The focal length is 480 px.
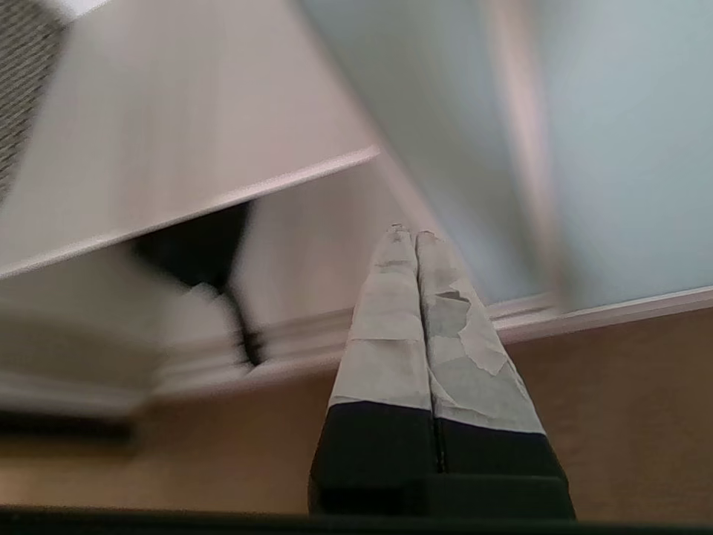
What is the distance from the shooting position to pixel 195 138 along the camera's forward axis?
2.023 feet

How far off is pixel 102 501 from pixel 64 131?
2.687 feet

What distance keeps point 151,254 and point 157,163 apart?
53.1 centimetres

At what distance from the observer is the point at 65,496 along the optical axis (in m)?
1.151

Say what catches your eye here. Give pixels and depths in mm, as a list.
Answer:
- door (669, 148): 399 mm

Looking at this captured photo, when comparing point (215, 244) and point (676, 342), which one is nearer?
point (676, 342)

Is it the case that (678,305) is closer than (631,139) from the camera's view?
No

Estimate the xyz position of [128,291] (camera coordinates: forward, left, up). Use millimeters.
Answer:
(1089, 515, -55)

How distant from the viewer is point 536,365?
2.903 ft

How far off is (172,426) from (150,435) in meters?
0.065

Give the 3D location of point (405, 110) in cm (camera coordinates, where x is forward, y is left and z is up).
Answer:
(38.7, -4.1, 12.7)

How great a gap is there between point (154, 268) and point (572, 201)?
3.268 feet

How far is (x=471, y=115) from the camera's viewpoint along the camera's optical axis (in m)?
0.396

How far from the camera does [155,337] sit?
1138 millimetres

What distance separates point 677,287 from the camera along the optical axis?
2.380 ft

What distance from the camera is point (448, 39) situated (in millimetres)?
325

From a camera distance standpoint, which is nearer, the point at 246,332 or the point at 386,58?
the point at 386,58

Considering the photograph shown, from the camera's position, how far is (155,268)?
116.7 centimetres
